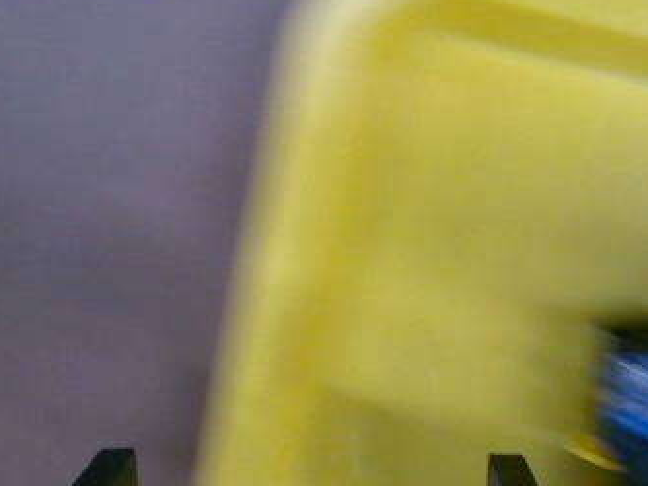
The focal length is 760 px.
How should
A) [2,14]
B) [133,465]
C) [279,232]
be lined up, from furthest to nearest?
[2,14]
[279,232]
[133,465]

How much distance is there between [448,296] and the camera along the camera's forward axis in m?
0.23

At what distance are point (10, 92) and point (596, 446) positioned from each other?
208 mm

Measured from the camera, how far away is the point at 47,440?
0.840ft

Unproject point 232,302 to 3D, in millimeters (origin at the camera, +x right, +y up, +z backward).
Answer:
(-28, -18, -235)

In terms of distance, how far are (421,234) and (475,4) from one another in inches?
2.69

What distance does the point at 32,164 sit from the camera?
233 millimetres

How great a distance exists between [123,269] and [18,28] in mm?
78

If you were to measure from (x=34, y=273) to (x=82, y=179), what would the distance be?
3.5 cm

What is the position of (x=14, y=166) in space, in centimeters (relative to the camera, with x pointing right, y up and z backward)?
(-9.4, 2.4, -23.4)

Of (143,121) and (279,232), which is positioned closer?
(279,232)

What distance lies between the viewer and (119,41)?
0.22 m

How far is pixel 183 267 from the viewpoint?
0.769ft

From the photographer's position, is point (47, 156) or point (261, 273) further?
point (47, 156)

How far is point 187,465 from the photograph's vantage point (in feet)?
0.82

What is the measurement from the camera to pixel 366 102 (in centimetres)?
20.3

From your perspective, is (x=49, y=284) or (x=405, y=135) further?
(x=49, y=284)

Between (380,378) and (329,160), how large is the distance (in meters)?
0.07

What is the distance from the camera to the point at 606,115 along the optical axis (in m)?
0.21

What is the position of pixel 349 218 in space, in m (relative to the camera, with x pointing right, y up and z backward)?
(0.008, 0.007, -0.220)

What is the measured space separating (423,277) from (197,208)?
7.1 centimetres

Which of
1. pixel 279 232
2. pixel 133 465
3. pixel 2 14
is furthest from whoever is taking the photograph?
pixel 2 14

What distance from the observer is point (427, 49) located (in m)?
0.21
